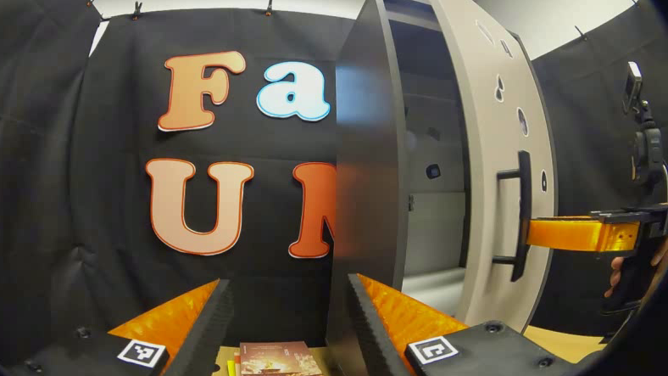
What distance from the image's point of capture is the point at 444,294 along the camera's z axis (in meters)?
0.48

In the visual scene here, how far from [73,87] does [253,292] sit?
35.65 inches

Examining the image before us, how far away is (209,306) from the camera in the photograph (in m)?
0.11

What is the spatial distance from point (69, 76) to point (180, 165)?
521 mm

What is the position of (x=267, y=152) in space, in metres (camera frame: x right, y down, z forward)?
(-0.178, -0.108, 0.704)

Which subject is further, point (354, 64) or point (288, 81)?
point (288, 81)

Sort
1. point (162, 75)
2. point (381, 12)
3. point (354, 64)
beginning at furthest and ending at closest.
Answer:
point (162, 75) > point (354, 64) > point (381, 12)

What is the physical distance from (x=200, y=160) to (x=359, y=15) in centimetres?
57.3

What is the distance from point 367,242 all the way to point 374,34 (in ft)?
1.34

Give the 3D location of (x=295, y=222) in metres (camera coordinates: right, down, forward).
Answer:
(-0.100, 0.106, 0.711)

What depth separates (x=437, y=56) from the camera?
20.87 inches

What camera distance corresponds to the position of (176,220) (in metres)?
0.64

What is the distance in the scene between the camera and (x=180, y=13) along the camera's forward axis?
2.260 ft

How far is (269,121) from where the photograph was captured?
71.7cm

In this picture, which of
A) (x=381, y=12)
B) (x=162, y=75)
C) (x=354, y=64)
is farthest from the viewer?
(x=162, y=75)

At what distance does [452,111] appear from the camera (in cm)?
69.1

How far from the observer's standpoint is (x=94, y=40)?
1.790 ft

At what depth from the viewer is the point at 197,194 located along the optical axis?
2.142 feet

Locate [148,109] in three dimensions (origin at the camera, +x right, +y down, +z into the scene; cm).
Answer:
(-53.8, -25.3, 62.4)

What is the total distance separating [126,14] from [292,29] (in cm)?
69.3

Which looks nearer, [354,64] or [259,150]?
[354,64]

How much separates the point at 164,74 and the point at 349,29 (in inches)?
27.82

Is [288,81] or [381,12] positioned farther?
[288,81]
